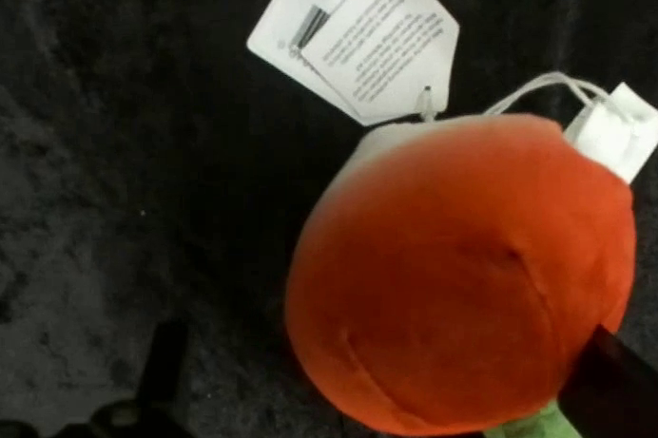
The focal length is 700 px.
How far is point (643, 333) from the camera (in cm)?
22.7
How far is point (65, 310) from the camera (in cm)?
20.0
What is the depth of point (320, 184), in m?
0.193
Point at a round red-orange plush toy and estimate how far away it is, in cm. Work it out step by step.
Location: (460, 270)
Opposite edges: (460, 118), (460, 432)
Span in pixels = 432 − 118 = 314 px
Actual span ≈ 6.5 cm
Depth = focal length × actual span / span in pixels = 700 × 6.5 / 314 = 14.5 cm
